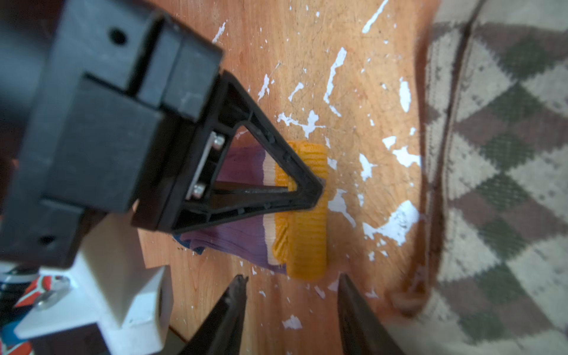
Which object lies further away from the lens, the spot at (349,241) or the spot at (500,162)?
the spot at (349,241)
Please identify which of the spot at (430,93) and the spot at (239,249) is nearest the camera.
the spot at (430,93)
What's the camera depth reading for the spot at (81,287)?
about 74 mm
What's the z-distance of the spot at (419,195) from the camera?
about 102 mm
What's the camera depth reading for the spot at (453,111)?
about 86 mm
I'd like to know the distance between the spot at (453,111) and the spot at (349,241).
about 83 mm
